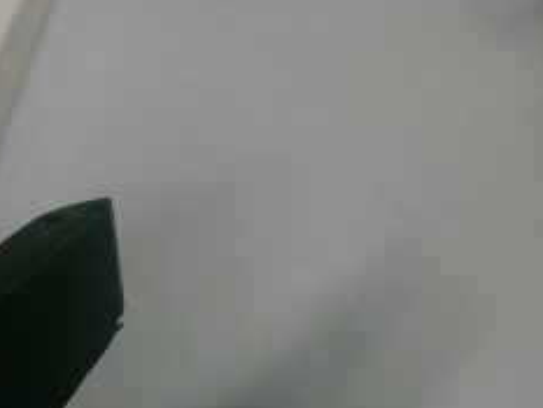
Please determine how far apart the spot at pixel (388, 78) and the spot at pixel (266, 122) are. (in inches)
Answer: 3.1 inches.
I'd like to know which is nearer the camera: the spot at pixel (101, 190) or the spot at pixel (388, 78).
Answer: The spot at pixel (101, 190).
Let me know the depth of the spot at pixel (266, 122). (in inches)
Answer: 8.4 inches.
how much further is the spot at pixel (520, 255) than the spot at pixel (82, 404) from the cam
(in inches)
Answer: 2.6 inches.
Guess how far the spot at pixel (534, 85) is from the lens. (in inches)
Answer: 11.1 inches.
